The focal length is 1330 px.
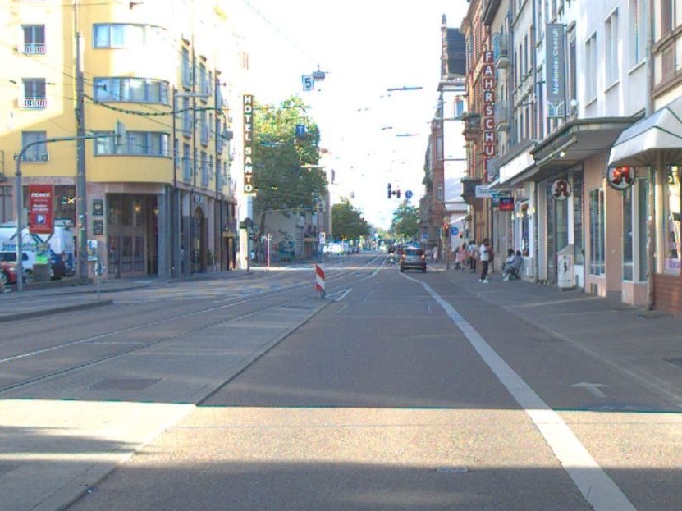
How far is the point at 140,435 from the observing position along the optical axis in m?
10.7

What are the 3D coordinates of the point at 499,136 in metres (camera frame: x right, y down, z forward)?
(8.14, -5.80, 67.49)

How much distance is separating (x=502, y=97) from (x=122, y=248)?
24.2 meters

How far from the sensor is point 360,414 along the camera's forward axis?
1189 cm

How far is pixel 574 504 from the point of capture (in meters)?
7.76

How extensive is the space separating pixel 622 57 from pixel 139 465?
75.6 ft

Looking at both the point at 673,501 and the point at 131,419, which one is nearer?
the point at 673,501

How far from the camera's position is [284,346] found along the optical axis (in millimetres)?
20684

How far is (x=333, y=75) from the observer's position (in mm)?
34195

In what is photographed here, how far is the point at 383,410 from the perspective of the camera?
1214 cm

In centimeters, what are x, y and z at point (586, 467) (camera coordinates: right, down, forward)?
(168, 139, 900)

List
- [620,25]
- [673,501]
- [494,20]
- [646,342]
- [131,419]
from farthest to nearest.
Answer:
[494,20] → [620,25] → [646,342] → [131,419] → [673,501]

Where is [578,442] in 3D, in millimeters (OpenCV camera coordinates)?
(1796, 1357, 9954)

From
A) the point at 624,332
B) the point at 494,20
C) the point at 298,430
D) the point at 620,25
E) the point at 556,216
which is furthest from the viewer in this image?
the point at 494,20

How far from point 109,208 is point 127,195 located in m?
1.27

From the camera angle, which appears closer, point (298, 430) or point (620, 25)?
point (298, 430)

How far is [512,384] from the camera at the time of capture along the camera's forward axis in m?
14.3

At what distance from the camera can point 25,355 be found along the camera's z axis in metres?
21.2

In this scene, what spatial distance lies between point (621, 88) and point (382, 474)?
22957 mm

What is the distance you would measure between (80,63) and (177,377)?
193 feet

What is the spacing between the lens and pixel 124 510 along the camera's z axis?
307 inches

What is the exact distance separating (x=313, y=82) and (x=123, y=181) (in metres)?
39.0

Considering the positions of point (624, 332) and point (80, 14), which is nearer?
point (624, 332)
